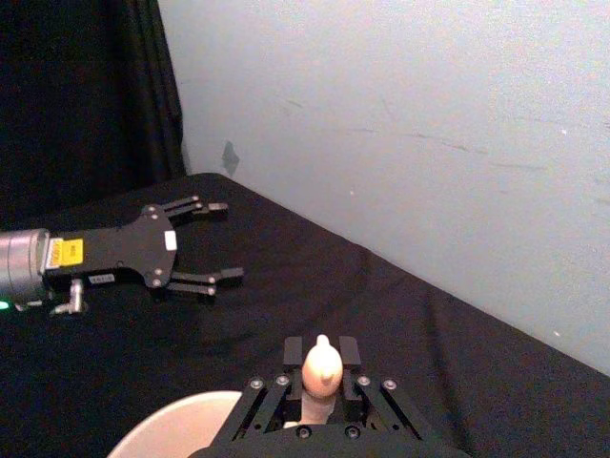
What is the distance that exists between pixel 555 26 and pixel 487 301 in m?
0.277

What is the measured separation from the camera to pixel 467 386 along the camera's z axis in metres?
0.337

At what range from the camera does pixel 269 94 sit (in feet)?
1.986

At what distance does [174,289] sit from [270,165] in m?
0.411

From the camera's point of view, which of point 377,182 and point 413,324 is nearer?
point 413,324

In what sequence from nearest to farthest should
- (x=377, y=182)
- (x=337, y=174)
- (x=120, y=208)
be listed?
(x=377, y=182) → (x=337, y=174) → (x=120, y=208)

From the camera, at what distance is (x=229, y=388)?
1.125ft

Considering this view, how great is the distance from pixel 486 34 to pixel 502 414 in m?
0.332

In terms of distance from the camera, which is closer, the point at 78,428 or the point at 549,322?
the point at 78,428

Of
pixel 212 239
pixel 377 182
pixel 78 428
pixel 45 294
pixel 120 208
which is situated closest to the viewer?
pixel 45 294

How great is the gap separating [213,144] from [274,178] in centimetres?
21.7

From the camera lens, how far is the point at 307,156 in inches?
23.00

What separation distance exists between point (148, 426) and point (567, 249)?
37.5cm

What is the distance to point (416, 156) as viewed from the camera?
1.423ft

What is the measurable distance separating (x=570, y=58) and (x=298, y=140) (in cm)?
36.5

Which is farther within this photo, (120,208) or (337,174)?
(120,208)

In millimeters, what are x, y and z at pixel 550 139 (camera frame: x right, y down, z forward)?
(216, -78, 324)

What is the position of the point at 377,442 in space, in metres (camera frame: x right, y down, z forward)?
(0.019, 0.055, 0.096)

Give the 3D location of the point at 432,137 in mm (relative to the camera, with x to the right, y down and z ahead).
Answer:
(142, -101, 411)

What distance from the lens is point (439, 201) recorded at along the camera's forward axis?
430 millimetres

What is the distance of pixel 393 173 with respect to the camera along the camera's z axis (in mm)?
469

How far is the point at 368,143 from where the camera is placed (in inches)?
19.01

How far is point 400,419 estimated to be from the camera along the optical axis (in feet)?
0.399
